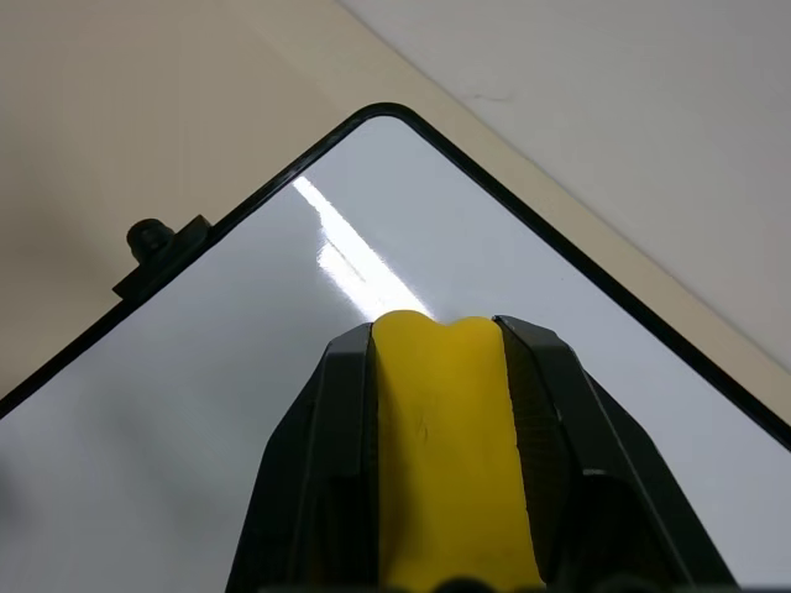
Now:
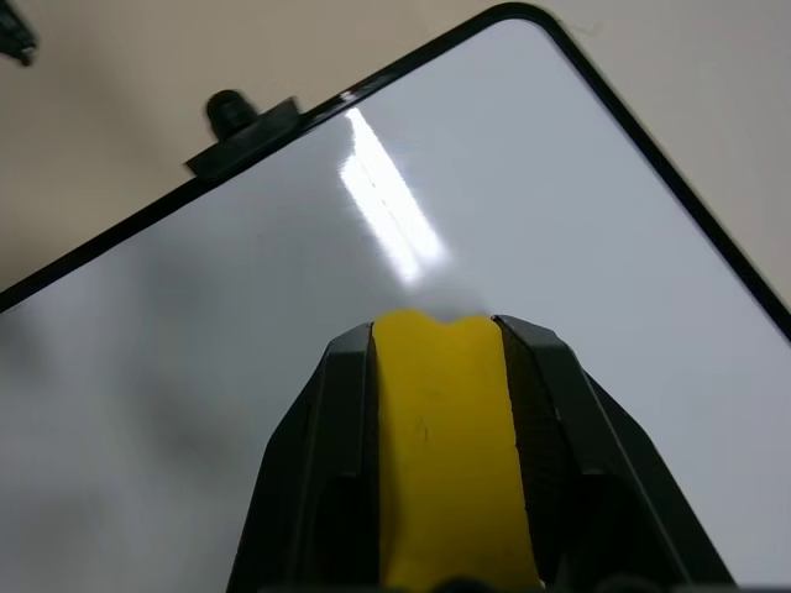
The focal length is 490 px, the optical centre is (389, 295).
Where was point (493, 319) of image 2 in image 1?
on the gripper
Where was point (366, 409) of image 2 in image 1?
on the gripper
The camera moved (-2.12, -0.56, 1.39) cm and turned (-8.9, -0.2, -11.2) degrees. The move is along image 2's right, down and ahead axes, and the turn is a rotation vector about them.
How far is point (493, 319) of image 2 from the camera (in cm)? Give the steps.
Same point in image 1: it moves with the camera, so can't triangulate
Depth ≈ 10.2 cm
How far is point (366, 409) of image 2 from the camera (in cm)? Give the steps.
Same point in image 1: it moves with the camera, so can't triangulate
Depth ≈ 7.1 cm
